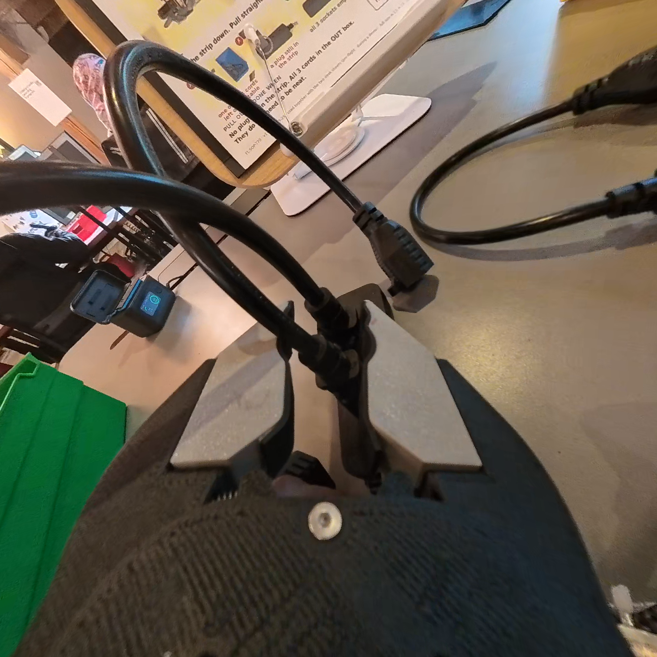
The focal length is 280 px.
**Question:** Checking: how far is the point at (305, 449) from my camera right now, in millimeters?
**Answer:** It's 178 millimeters away.

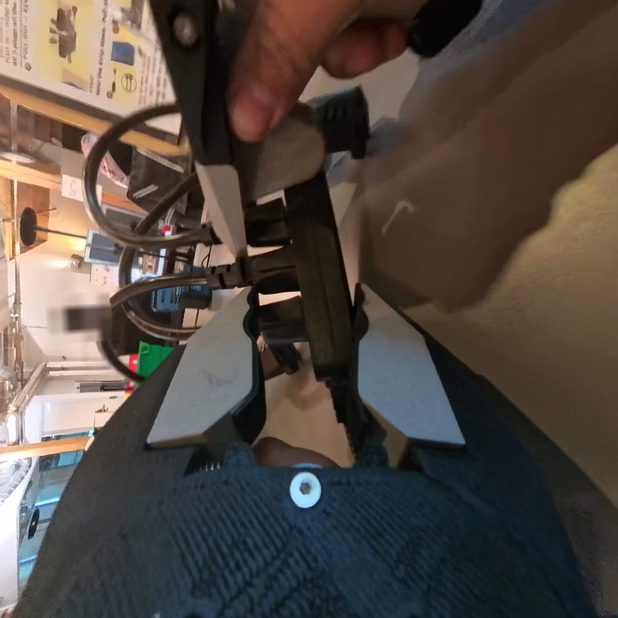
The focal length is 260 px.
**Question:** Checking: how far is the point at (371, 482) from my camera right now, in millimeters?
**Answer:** It's 51 millimeters away.

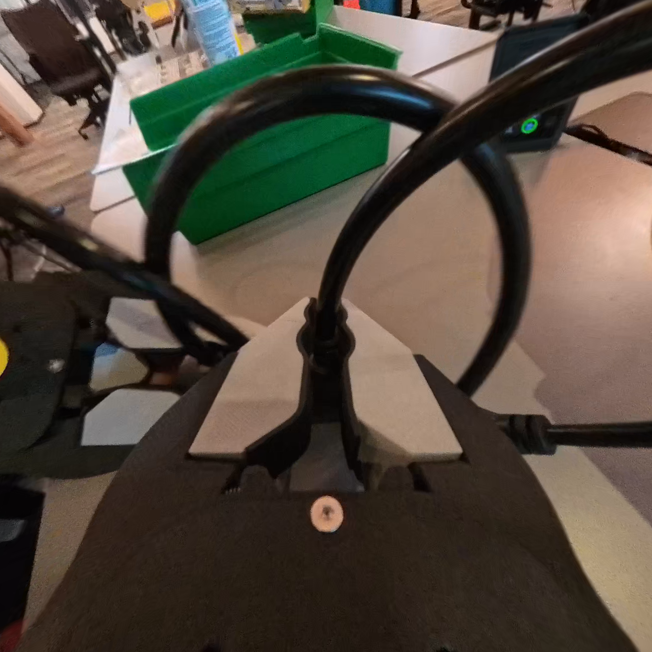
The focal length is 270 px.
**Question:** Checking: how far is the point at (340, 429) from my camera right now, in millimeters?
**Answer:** It's 185 millimeters away.

